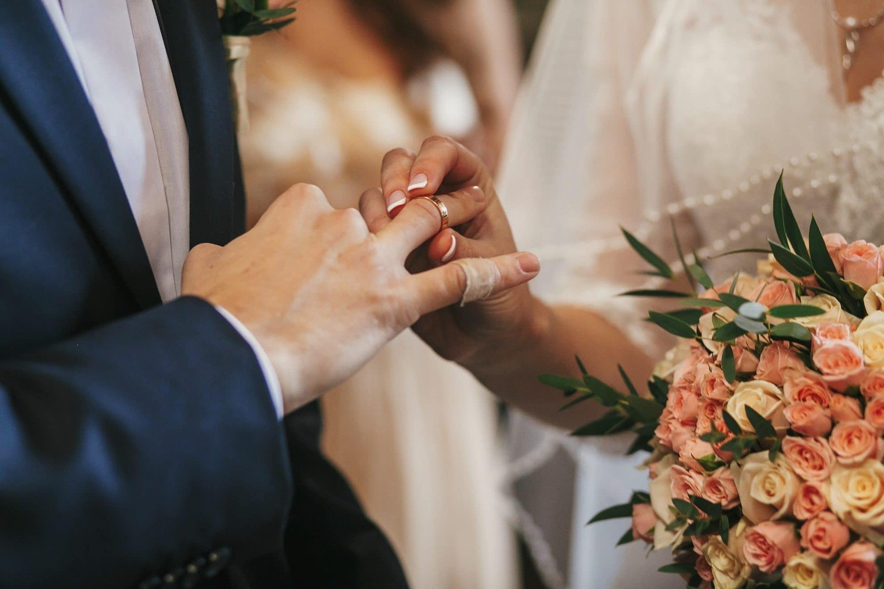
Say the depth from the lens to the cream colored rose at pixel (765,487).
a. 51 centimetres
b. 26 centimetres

a

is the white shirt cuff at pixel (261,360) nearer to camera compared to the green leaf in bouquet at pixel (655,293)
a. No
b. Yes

b

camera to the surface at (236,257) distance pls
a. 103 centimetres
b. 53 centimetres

b

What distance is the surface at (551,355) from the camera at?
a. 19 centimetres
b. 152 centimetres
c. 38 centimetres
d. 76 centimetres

d

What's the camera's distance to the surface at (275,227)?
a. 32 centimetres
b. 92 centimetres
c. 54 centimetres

c

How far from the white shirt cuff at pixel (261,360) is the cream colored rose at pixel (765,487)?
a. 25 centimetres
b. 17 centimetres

a

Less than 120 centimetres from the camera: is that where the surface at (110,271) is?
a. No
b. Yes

b

